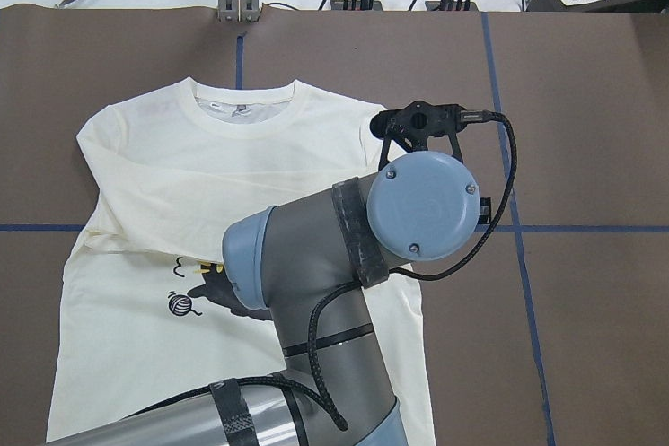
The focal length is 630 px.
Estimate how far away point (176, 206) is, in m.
0.903
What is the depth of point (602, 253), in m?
0.893
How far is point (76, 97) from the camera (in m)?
0.980
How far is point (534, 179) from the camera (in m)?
0.934
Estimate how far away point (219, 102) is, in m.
0.974
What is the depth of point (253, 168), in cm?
93.3
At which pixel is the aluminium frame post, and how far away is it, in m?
(238, 1), 0.989 m
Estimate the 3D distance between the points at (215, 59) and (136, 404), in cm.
56.5
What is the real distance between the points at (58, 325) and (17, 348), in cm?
6.0
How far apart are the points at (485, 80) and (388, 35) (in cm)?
17.3
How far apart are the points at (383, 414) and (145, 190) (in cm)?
55.6
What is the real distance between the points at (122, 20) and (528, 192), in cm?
69.9
